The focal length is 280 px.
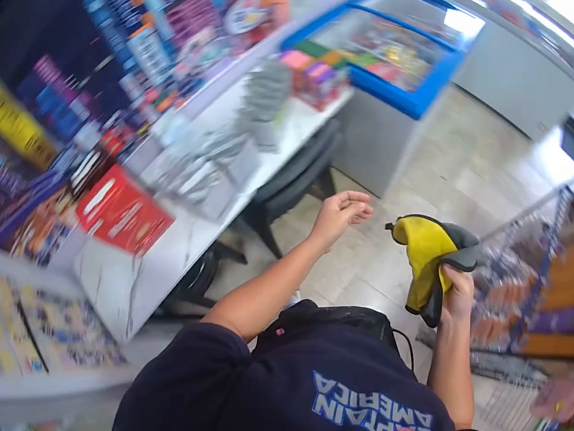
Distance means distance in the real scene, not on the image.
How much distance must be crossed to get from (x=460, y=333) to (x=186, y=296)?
99.1 centimetres

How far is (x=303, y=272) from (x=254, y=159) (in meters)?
0.438

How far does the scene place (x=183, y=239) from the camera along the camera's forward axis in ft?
2.702

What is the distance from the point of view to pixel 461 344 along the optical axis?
1.146 feet

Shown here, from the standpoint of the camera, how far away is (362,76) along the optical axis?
888 mm

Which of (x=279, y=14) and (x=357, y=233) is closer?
(x=279, y=14)

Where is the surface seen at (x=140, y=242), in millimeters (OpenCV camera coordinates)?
(-449, 85, 780)

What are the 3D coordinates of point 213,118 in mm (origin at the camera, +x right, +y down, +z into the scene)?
(-265, -343, 947)

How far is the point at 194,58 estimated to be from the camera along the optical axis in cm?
80.6

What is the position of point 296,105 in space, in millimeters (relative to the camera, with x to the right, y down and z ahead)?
(32, -382, 935)

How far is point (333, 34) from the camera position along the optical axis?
1148 millimetres

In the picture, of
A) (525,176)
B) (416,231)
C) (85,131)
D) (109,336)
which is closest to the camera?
(416,231)

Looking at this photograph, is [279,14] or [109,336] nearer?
[109,336]

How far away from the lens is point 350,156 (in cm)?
131.2

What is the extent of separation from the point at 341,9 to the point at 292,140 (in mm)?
906

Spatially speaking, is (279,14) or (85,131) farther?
(279,14)

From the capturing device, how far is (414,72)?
113.8 cm

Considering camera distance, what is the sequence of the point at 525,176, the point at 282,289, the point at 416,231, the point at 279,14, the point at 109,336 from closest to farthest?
the point at 416,231
the point at 282,289
the point at 109,336
the point at 279,14
the point at 525,176

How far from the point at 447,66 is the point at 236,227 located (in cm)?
130.6

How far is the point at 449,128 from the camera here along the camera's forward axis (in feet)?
5.454

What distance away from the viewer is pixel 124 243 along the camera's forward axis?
0.705 metres

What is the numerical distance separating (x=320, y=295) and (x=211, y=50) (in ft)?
4.038

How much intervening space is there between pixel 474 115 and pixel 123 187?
7.362 feet
